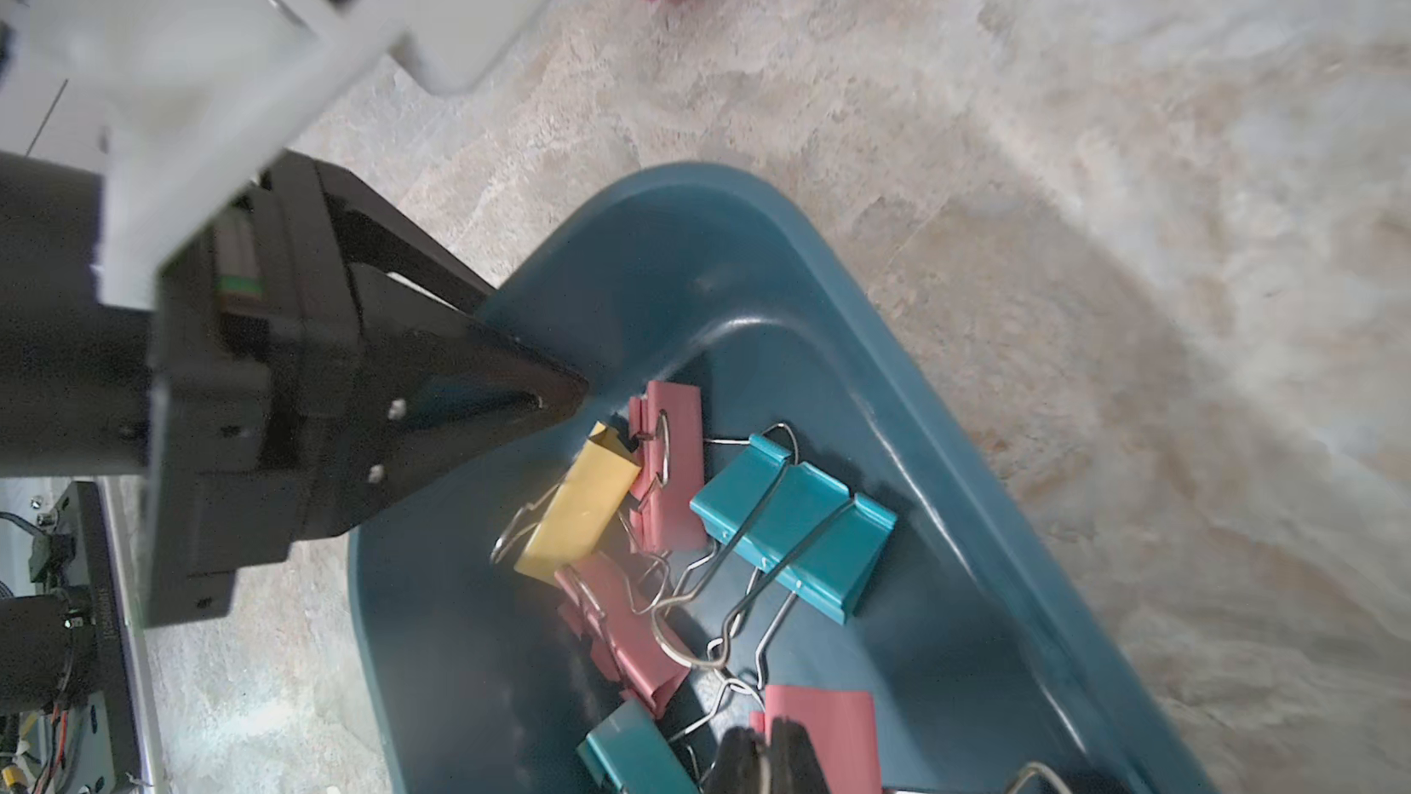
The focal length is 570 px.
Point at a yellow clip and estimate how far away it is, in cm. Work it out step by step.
Location: (590, 492)
Opposite edges: (518, 572), (627, 450)
Apparent span = √((627 - 518)² + (572 - 450)²) = 164 px
True span ≈ 5.4 cm
Distance from the camera = focal length × true span / apparent span = 570 × 5.4 / 164 = 18.8 cm
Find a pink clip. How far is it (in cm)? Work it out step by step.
Location: (663, 415)
Opposite edges: (642, 467), (704, 465)
Apparent span = √((704 - 642)² + (467 - 465)²) = 62 px
True span ≈ 2.0 cm
Distance from the camera = focal length × true span / apparent span = 570 × 2.0 / 62 = 18.4 cm
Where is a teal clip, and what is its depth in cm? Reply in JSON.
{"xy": [624, 751], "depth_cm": 17.3}
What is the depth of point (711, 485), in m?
0.170
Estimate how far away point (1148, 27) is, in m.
0.158
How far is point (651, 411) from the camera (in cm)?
18.7
